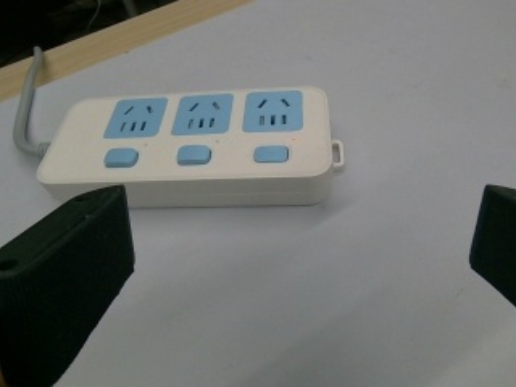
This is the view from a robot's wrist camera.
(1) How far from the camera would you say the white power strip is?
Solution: 7.5 inches.
